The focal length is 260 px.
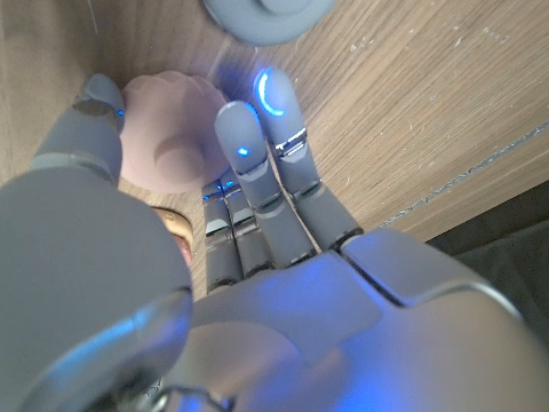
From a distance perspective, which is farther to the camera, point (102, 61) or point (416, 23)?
point (416, 23)

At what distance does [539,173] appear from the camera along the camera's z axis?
32.6cm

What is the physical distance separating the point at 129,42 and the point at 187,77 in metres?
0.023

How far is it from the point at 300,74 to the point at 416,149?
0.128 metres

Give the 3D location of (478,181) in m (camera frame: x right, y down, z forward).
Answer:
(0.217, -0.024, 0.293)

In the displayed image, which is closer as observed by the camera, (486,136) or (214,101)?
(214,101)

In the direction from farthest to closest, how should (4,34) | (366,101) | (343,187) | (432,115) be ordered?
(343,187), (432,115), (366,101), (4,34)

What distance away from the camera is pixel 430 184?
0.267 metres

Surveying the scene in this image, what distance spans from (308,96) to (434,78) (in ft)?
0.255

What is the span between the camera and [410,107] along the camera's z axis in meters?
0.171

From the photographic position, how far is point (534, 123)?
23.1cm

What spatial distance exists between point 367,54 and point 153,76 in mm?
101

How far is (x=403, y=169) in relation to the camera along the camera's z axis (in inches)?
9.03

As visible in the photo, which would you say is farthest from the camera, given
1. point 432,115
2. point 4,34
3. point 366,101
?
point 432,115

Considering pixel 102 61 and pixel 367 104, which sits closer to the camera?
pixel 102 61

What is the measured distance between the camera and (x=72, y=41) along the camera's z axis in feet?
0.291

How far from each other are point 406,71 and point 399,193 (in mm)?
138

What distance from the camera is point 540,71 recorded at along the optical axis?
182 mm

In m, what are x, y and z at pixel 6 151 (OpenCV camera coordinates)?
(-0.125, -0.023, 0.110)

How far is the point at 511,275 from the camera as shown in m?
0.507

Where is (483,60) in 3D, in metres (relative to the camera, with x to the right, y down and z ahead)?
(0.118, -0.076, 0.158)

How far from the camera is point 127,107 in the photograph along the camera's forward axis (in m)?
0.105

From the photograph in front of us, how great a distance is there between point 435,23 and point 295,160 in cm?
9.4
